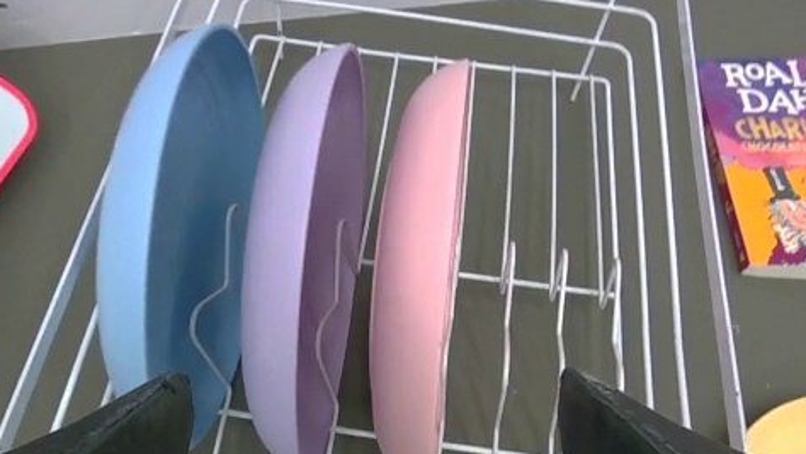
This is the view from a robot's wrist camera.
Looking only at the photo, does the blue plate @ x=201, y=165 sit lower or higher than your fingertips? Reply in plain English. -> The blue plate @ x=201, y=165 is higher in the photo.
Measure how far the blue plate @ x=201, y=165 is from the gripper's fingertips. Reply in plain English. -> That's about 0.213 m.
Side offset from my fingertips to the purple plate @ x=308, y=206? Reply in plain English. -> About 0.022 m left, I think.
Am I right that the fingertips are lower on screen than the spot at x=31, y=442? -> No.
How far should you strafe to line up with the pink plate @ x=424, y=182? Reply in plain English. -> About 0.018 m right, I think.
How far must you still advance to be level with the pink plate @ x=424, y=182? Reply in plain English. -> 0.100 m forward.
